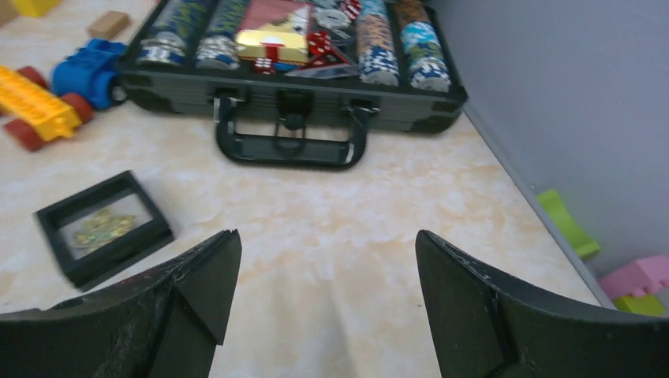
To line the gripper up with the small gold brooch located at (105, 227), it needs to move 16 cm to the left.
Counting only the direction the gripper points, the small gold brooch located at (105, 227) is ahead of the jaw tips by 6 cm.
